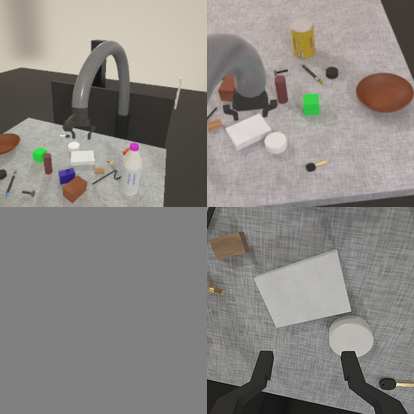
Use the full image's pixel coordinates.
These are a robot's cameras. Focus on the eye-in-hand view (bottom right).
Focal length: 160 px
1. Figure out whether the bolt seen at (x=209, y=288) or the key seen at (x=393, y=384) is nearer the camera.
Going with the bolt.
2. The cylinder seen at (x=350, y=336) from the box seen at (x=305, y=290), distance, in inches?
~3 in
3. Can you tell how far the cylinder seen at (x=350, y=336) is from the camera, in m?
The camera is 0.21 m from the cylinder seen at (x=350, y=336).
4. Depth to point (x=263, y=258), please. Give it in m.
Maybe 0.20 m.
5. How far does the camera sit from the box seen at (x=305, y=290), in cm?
Around 19 cm.
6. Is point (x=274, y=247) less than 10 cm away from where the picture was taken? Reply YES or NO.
NO
